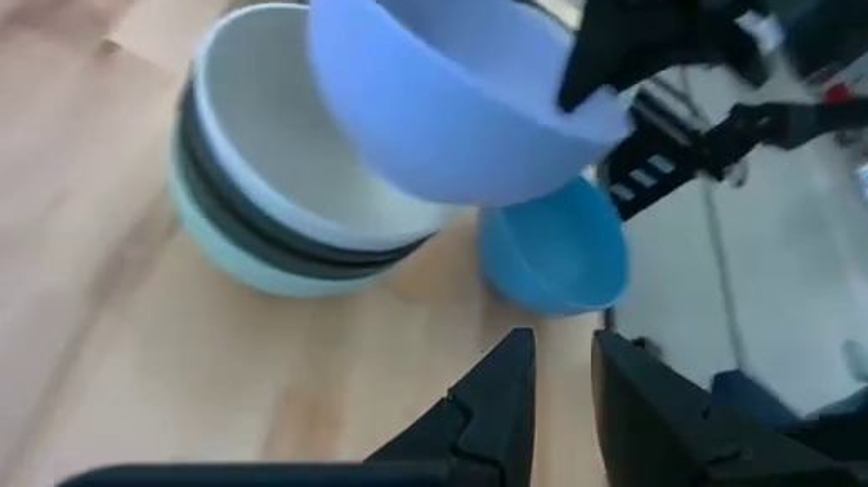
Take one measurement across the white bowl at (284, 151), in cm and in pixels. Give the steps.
True size ≈ 13.4 cm
Opposite edges: (216, 25), (387, 250)
Size in pixels = sqrt((387 - 216)^2 + (250 - 25)^2) = 283 px
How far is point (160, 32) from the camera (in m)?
0.381
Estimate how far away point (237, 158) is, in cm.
24.3
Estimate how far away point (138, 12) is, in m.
0.376
